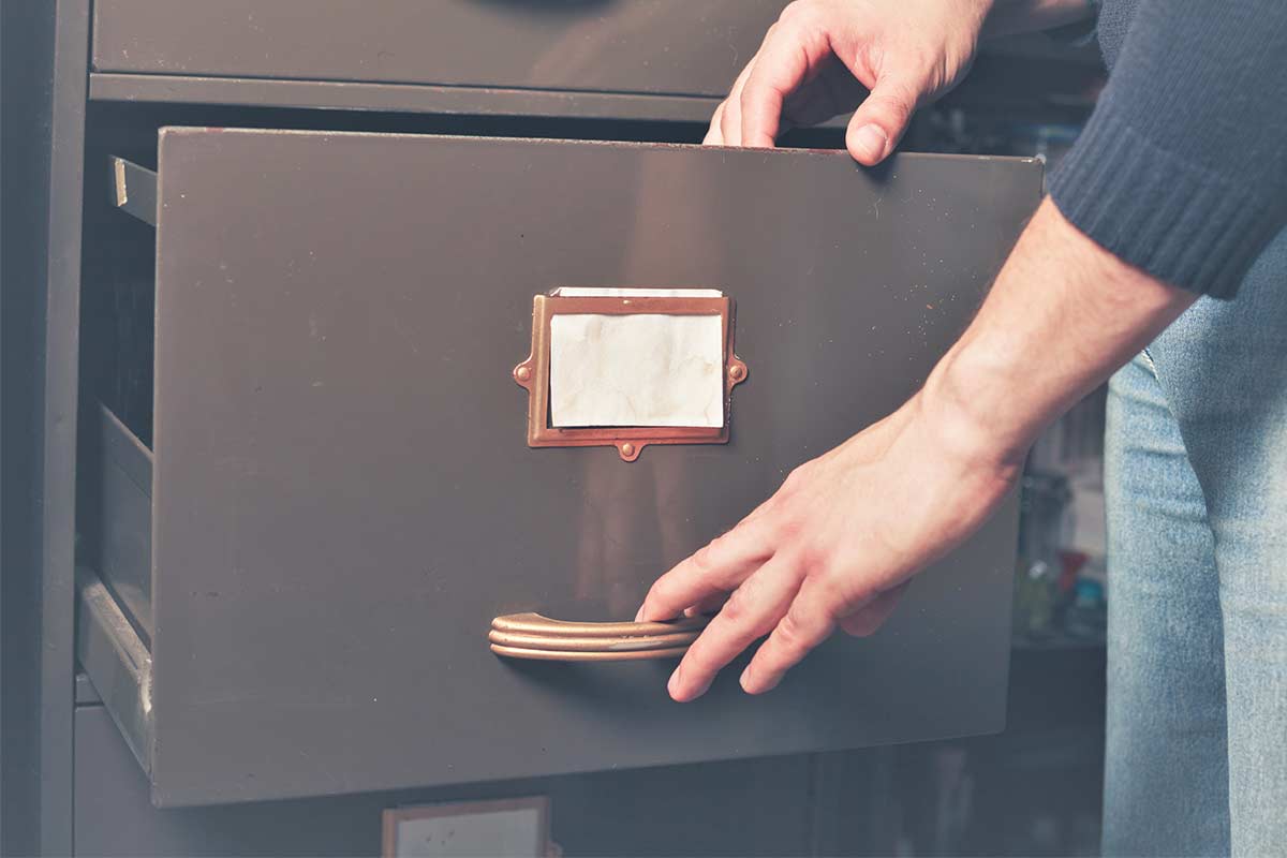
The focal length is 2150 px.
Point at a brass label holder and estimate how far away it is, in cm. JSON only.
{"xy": [619, 433], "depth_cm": 88.5}
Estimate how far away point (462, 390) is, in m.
0.86
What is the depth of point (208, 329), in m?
0.83
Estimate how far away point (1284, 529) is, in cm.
88.0
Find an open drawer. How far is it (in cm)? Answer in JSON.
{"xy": [440, 482], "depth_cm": 86.5}
